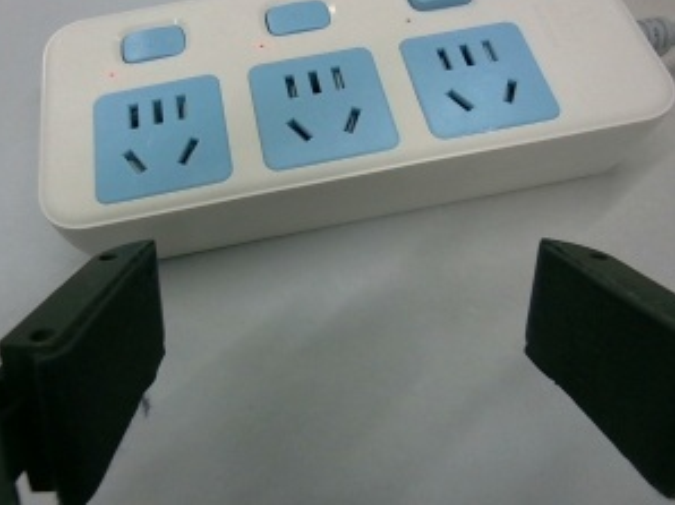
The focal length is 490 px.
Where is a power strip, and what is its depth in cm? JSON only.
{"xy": [338, 98], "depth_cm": 13.1}
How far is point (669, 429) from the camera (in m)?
0.066
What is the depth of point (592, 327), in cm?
7.8
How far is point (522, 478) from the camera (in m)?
0.119
